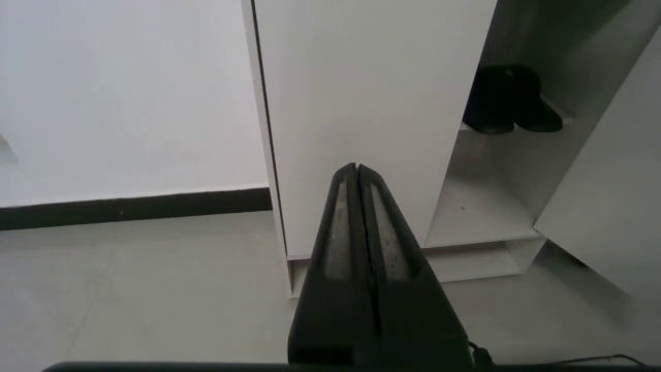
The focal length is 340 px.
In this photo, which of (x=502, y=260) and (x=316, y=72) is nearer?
(x=316, y=72)

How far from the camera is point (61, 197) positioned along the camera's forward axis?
819 millimetres

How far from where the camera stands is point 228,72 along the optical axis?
0.671 metres

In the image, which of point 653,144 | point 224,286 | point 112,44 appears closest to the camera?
point 653,144

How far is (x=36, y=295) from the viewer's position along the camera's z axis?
74.2 centimetres

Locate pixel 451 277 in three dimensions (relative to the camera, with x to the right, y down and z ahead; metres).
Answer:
(0.279, 0.196, 0.765)

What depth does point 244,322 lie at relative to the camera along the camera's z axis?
2.308 ft

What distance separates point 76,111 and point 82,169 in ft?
0.517

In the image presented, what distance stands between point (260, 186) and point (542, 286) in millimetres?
717

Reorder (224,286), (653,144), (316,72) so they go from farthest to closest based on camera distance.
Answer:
(224,286) → (653,144) → (316,72)

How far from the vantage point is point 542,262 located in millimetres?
819

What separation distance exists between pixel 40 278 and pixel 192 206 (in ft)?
1.198

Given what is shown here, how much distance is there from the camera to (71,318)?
2.309ft

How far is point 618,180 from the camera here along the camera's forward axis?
20.81 inches

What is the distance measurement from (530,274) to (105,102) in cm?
101.5

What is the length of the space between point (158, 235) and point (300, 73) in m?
0.665

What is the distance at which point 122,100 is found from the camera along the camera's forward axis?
68.3 cm

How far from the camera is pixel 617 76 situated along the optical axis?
50.3cm

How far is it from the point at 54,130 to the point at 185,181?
0.918ft

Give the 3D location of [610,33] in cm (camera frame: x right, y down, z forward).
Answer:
(43.0, -24.1, 50.8)

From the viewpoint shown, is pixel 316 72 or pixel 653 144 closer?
pixel 316 72

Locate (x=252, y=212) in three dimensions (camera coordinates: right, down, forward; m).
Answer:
(-0.207, 0.056, 0.908)

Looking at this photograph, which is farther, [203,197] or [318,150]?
[203,197]
